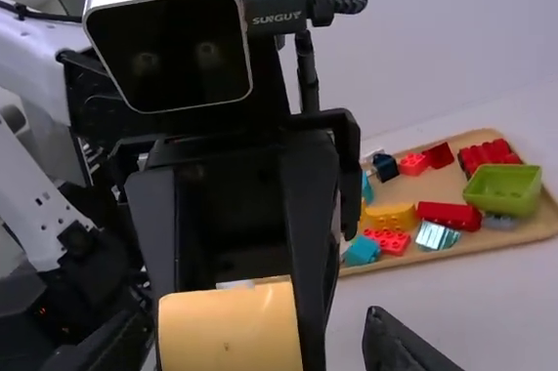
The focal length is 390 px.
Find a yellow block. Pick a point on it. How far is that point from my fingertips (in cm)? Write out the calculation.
Where the fingertips would meet: at (251, 329), depth ≈ 9.5 cm
Yellow block: at (229, 343), depth ≈ 8.5 cm
Ahead = object depth - fingertip depth = 8.5 - 9.5 = -1.0 cm
Right of the fingertips ≈ -0.5 cm
Down from the fingertips ≈ -0.1 cm
Straight-line distance = sqrt(ahead^2 + right^2 + down^2) = sqrt((-1.0)^2 + (-0.5)^2 + (-0.1)^2) = 1.1 cm
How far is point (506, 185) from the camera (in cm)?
44.2
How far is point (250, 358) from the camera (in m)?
0.08
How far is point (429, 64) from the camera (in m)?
0.70
